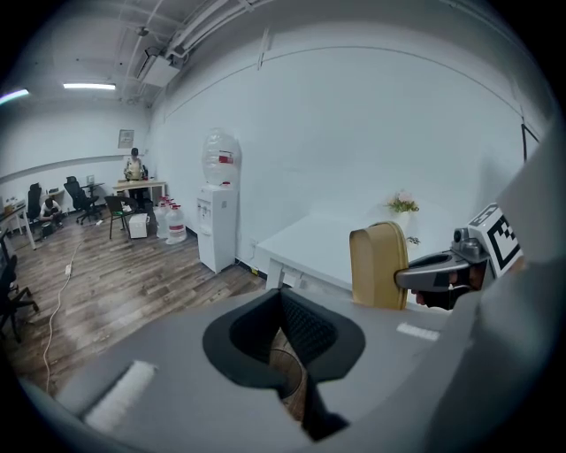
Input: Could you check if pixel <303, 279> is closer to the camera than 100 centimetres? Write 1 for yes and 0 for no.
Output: 1
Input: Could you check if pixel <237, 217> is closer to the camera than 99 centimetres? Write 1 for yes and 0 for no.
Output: 0
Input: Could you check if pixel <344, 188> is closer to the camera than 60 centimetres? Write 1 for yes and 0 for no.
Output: 0
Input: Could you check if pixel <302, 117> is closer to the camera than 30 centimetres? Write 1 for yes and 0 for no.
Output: 0
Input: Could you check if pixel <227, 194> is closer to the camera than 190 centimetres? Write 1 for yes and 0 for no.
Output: 1
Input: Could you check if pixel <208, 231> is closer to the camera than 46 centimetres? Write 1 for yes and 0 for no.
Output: 0
